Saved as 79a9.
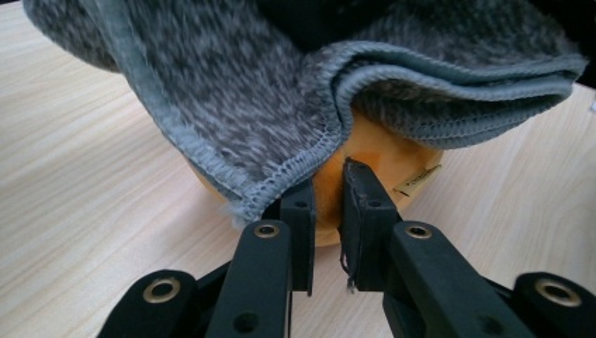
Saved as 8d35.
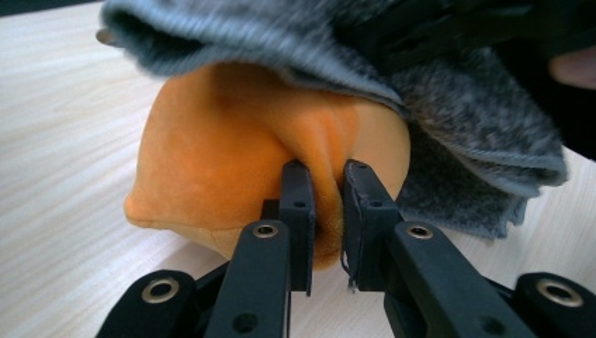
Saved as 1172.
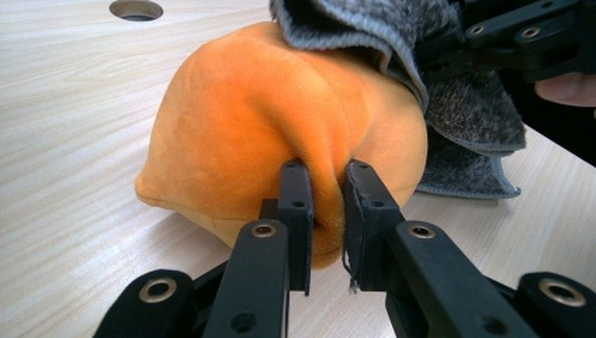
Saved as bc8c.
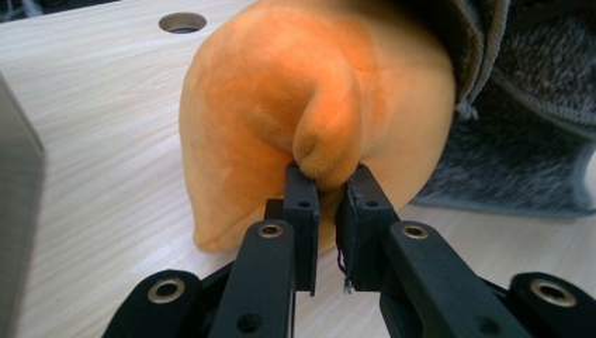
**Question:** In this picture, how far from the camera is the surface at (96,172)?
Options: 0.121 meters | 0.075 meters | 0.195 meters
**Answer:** 0.195 meters

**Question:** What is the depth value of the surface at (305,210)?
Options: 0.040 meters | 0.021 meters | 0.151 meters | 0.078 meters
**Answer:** 0.078 meters

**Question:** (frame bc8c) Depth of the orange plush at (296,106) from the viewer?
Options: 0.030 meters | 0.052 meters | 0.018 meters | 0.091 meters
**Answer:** 0.091 meters

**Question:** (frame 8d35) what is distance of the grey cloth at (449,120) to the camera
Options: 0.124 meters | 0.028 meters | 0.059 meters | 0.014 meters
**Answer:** 0.124 meters

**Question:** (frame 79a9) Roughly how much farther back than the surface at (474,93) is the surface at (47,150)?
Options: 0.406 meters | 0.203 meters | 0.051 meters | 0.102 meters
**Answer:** 0.102 meters

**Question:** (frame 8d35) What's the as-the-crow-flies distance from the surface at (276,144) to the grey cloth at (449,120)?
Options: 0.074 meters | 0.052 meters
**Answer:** 0.074 meters

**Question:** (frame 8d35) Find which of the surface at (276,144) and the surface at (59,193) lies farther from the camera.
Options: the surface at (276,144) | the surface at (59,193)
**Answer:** the surface at (59,193)

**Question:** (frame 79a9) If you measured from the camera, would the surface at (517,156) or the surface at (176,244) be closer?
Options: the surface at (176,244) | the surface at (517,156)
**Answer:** the surface at (176,244)

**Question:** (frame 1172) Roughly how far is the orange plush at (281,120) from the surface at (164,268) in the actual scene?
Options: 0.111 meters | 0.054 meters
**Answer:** 0.111 meters

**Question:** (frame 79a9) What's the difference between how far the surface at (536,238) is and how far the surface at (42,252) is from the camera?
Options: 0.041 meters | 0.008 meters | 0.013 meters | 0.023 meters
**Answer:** 0.023 meters

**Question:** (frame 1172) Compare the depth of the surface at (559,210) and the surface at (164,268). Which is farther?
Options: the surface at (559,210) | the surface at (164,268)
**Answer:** the surface at (559,210)

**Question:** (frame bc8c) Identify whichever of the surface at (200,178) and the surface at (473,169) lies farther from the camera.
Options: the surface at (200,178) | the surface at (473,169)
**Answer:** the surface at (473,169)

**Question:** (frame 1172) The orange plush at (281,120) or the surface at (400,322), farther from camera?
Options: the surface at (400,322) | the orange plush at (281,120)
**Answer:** the orange plush at (281,120)

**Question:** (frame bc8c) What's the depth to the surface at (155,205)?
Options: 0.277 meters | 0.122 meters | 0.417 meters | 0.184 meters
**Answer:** 0.184 meters

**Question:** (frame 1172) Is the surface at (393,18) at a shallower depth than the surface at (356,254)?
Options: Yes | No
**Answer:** No

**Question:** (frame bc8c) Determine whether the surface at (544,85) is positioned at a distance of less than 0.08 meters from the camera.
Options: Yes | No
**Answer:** No

